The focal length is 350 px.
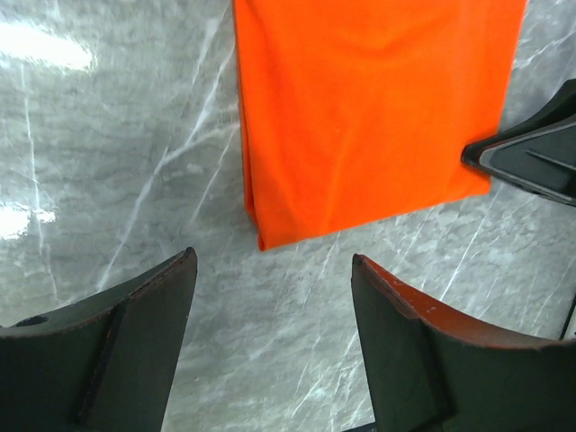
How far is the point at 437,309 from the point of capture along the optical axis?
0.09m

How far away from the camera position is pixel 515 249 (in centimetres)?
38.6

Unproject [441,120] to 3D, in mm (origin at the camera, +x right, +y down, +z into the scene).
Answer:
(113, -72, 256)

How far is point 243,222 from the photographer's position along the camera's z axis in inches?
8.51

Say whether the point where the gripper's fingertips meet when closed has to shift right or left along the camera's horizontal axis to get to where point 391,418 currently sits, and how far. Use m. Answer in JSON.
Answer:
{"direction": "right", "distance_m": 0.034}

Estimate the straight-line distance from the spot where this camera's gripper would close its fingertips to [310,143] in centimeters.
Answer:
8.7

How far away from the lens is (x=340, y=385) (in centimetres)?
30.0

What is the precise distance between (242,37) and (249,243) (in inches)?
4.60

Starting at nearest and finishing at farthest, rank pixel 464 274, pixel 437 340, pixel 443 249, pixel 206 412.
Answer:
pixel 437 340 < pixel 206 412 < pixel 443 249 < pixel 464 274

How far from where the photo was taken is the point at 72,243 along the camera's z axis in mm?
173

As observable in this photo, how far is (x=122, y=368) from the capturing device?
0.280 ft

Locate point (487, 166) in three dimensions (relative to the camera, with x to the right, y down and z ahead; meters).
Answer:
(0.154, -0.040, 0.269)

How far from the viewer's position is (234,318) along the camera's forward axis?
230 millimetres

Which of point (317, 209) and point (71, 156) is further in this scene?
point (317, 209)

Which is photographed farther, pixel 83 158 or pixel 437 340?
pixel 83 158

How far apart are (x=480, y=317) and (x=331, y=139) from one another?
29.8cm

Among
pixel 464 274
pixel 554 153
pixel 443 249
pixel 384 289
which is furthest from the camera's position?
pixel 464 274

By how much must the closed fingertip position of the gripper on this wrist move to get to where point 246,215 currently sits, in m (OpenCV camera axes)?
(-0.019, -0.019, 0.067)

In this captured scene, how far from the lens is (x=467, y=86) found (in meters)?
0.26

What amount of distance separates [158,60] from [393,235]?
0.682 ft

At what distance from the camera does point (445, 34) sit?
0.781 feet

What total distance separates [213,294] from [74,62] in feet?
0.47

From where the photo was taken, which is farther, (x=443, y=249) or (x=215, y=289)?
(x=443, y=249)

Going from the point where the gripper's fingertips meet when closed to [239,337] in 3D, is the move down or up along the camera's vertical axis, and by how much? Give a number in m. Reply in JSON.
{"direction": "down", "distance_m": 0.062}

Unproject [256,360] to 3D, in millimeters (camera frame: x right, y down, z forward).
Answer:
(-22, 100, 248)

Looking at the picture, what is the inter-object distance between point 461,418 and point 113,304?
0.08m

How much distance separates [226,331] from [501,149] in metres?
0.24
